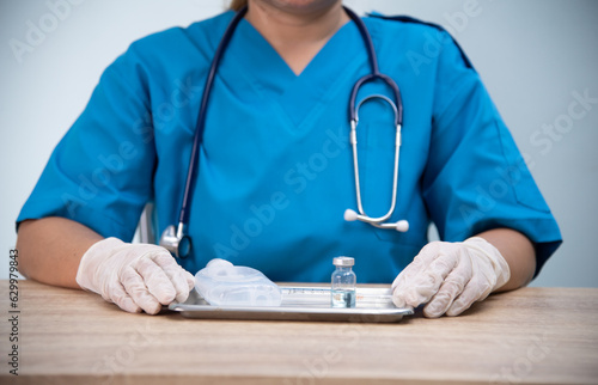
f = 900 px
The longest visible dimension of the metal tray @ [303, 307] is 11 inches.
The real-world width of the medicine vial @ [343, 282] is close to 1 inch.
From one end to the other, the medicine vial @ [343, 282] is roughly 2 inches.
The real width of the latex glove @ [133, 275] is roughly 3 inches.
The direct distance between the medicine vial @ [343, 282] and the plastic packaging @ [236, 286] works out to 5 inches.
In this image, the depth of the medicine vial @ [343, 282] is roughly 43 inches.
